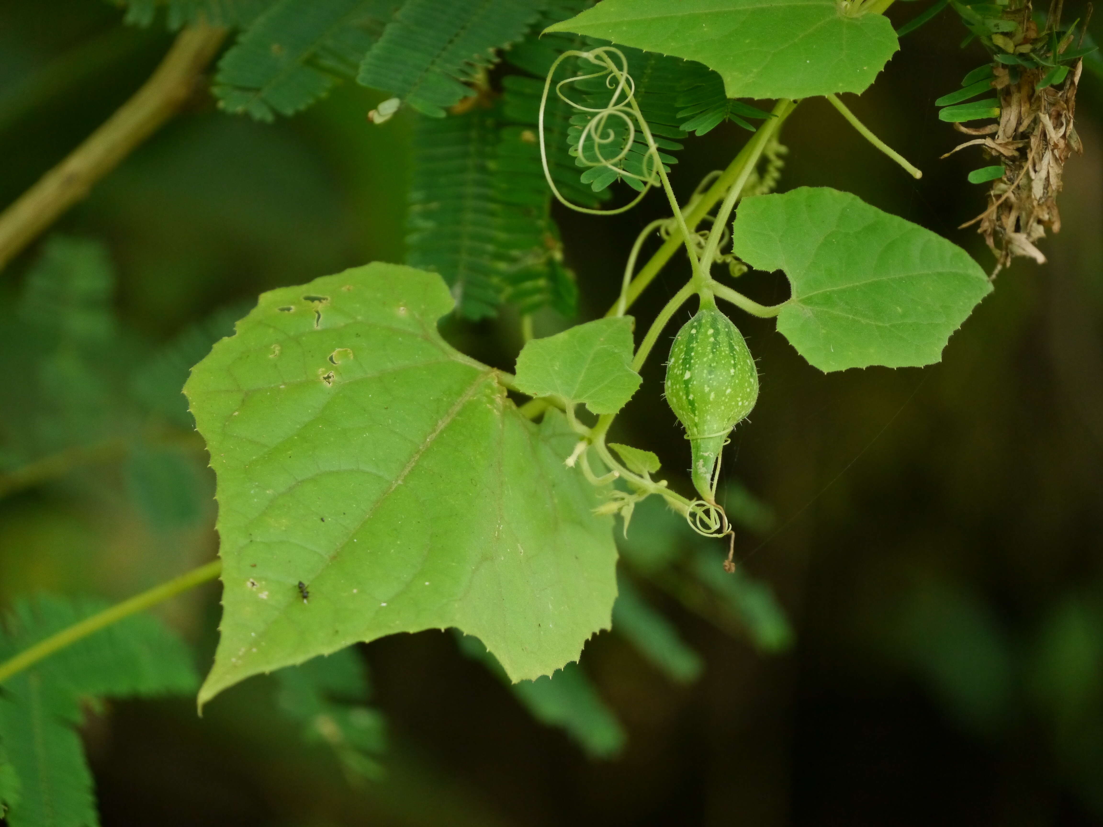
I'm about to grab the green striped gourd fruit. How wide is it in mm? Reply in plain English.
15 mm wide.
how long is the green striped gourd fruit actually, not in the image
Give it in mm. Reply in plain English.
I'd say 34 mm.
Estimate the dried brown foliage's real width, not how big it looks in the image. Give it in mm. Reply in plain English.
Looks like 20 mm.
Can you estimate how wide the heart-shaped green leaf near column 387, row 485 actually is in mm? Reply in plain English.
It's about 81 mm across.
How far from the camera would you say the hairy green stem near column 692, row 222 is in mm? Reply in plain English.
249 mm.
I'd like the real length of the dried brown foliage, please. Give it in mm. Reply in plain English.
Around 44 mm, longest side.
dist the hairy green stem near column 692, row 222 to the heart-shaped green leaf near column 387, row 485 in mm? Reply in plain English.
I'd say 76 mm.
